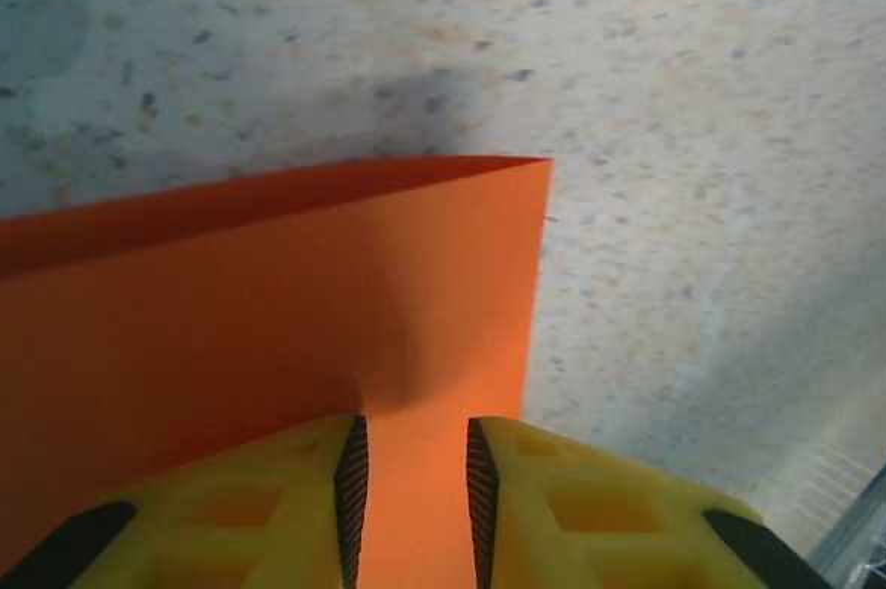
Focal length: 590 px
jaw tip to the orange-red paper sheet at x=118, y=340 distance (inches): 2
